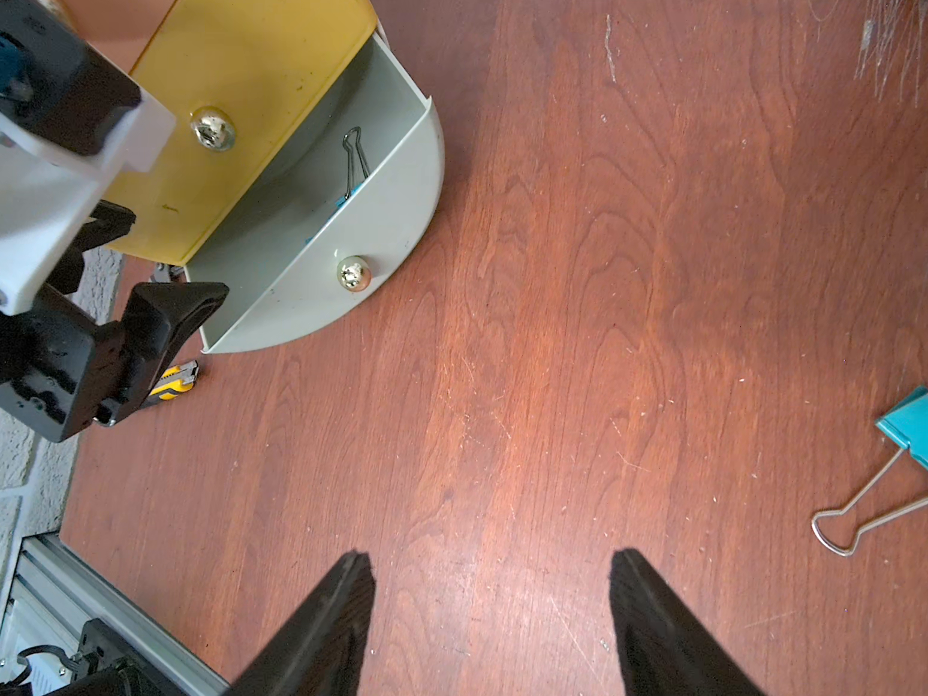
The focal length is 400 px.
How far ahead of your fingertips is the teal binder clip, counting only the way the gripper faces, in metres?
Approx. 0.089m.
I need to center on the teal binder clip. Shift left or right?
Right.
